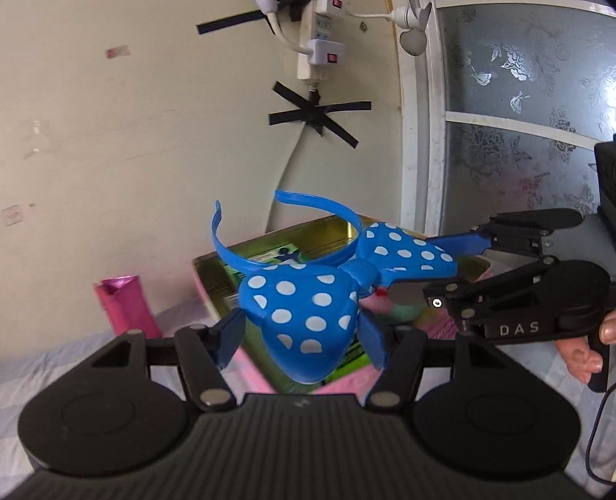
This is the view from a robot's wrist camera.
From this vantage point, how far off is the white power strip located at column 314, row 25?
Roughly 34.2 cm from the viewpoint.

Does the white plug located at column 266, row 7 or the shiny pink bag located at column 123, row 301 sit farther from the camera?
The white plug sits farther back.

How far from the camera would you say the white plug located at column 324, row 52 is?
The camera is 35.4 cm from the white plug located at column 324, row 52.

